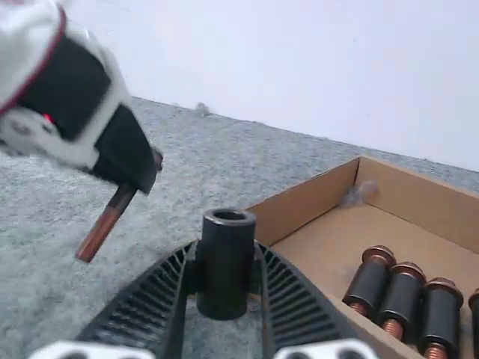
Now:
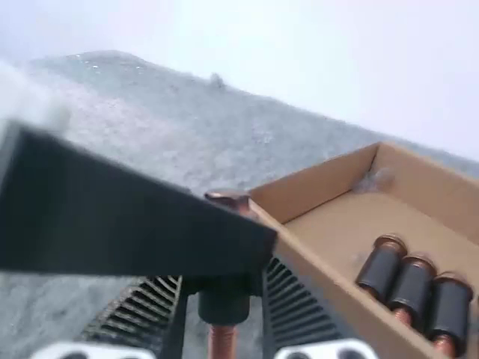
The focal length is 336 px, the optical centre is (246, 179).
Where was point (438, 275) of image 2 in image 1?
[427, 282]
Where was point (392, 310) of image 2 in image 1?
[382, 323]
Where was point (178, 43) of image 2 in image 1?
[162, 77]
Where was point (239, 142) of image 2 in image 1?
[227, 168]
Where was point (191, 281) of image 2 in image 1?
on the gripper
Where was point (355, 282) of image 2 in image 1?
[345, 297]
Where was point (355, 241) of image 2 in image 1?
[344, 255]
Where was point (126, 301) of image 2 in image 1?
on the gripper
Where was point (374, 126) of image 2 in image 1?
[357, 142]
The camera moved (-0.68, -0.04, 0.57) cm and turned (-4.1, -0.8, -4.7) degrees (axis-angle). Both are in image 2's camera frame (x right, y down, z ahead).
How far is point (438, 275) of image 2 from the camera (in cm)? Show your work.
Same point in image 1: (427, 282)
Lens distortion: small
Corrected for the turn = (427, 282) rotated by (4.1, 0.8, 4.7) degrees = (421, 271)
Shift in x = 421 - 438 = -17 px
Pixels from centre = 421 - 246 = 175 px
Depth = (focal length × move right - pixels from centre × move ahead) / shift = (336 × (-0.68) - 175 × 0.57) / (-17) = (-228.48 - 99.75) / (-17) = -328.23 / (-17) = 19.3 cm
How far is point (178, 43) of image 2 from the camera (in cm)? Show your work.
Same point in image 1: (162, 77)
Lens distortion: small
Corrected for the turn = (162, 77) rotated by (4.1, 0.8, 4.7) degrees = (175, 44)
Shift in x = 175 - 178 = -3 px, too small to triangulate
Depth ≈ 55.9 cm
